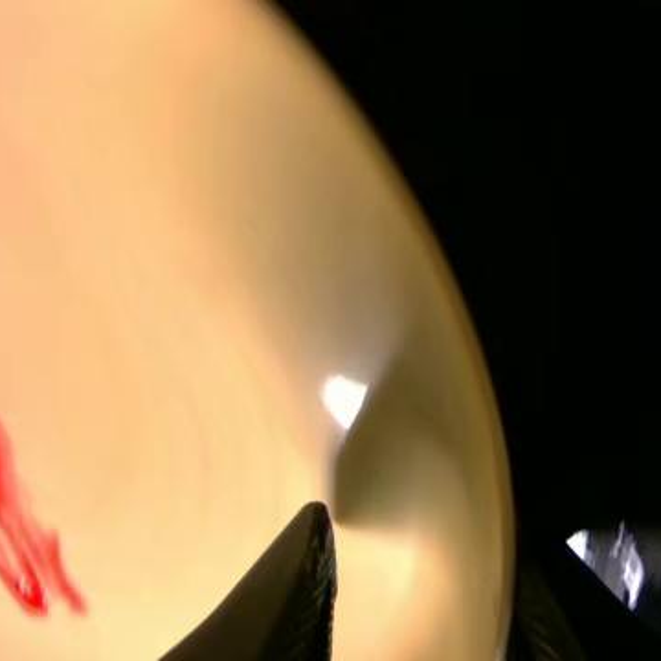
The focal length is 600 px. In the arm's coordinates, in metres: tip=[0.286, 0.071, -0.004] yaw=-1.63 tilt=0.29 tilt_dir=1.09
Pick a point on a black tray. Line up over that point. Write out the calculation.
Black tray: at (643, 184)
Going straight down, the gripper lands at: (405, 526)
Gap right in the image ≈ 0.030 m
Gap up in the image ≈ 0.057 m
Image right, in the arm's axes = (cos(yaw), sin(yaw)) = (cos(-1.63), sin(-1.63)) = (-0.059, -0.998)
Image up, in the arm's axes = (-sin(yaw), cos(yaw)) = (0.998, -0.059)
Move = gap right * image right + gap up * image up = 0.030 * (-0.059, -0.998) + 0.057 * (0.998, -0.059) = (0.055, -0.033) m
Target = tip + move = (0.286, 0.071) + (0.055, -0.033) = (0.341, 0.038) m
Length of the move = sqrt(0.055^2 + (-0.033)^2) = 0.064 m
Lined up before the move (within 0.02 m)? 0.064 >= 0.02, so no
